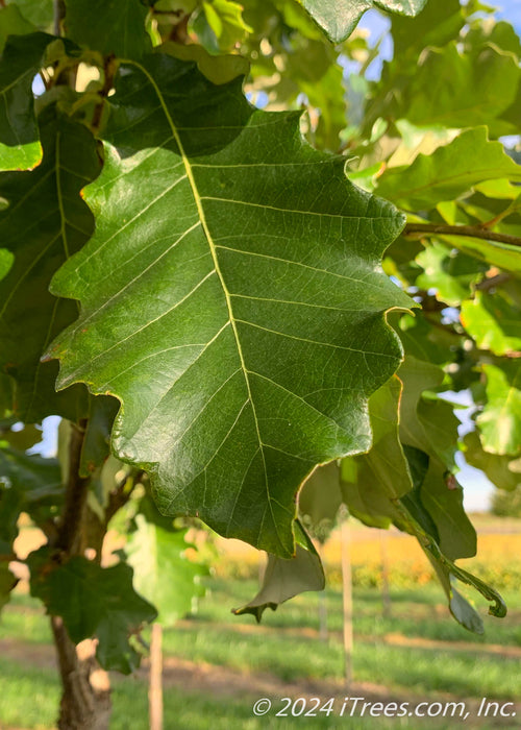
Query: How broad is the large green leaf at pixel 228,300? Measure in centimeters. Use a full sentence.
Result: The real-world width of the large green leaf at pixel 228,300 is close to 10.4 centimeters.
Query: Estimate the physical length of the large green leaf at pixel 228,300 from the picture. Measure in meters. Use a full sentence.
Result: End to end, the large green leaf at pixel 228,300 spans about 0.153 meters.
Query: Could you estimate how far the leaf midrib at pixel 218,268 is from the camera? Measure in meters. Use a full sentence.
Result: The leaf midrib at pixel 218,268 is at a depth of 0.362 meters.
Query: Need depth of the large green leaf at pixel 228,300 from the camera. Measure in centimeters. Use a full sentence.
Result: The z-distance from the camera to the large green leaf at pixel 228,300 is 35.5 centimeters.
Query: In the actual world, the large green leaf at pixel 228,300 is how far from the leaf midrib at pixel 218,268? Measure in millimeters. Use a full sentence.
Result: The vector from the large green leaf at pixel 228,300 to the leaf midrib at pixel 218,268 has a length of 13 millimeters.
